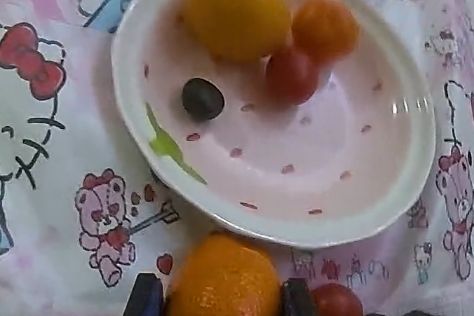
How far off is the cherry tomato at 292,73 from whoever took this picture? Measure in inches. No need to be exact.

10 in

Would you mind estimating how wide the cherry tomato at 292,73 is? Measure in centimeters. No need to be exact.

3 cm

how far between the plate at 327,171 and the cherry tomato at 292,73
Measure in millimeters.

61 mm

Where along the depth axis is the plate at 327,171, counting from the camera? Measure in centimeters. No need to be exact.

25 cm

